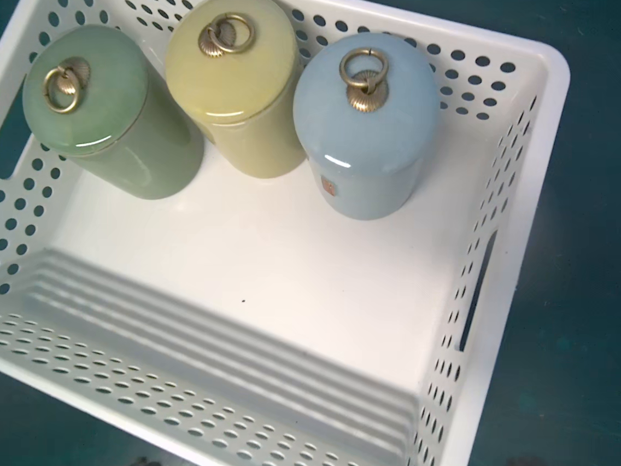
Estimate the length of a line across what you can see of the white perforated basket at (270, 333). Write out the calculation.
True span ≈ 25.1 cm
Edges: (149, 441), (359, 0)
Span in pixels = √((359 − 149)² + (441 − 0)²) = 488 px
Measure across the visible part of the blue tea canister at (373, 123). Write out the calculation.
True span ≈ 7.4 cm
Edges: (301, 144), (438, 105)
Span in pixels = √((438 − 301)² + (144 − 105)²) = 142 px
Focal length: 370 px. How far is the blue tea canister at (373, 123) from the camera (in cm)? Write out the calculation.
Depth = focal length × true span ÷ span in pixels = 370 × 7.4 ÷ 142 = 19.3 cm
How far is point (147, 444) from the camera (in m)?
0.269
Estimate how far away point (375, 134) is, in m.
0.191
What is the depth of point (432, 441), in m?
0.206
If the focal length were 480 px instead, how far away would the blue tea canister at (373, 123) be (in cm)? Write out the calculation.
Depth = focal length × true span ÷ span in pixels = 480 × 7.4 ÷ 142 = 25.0 cm
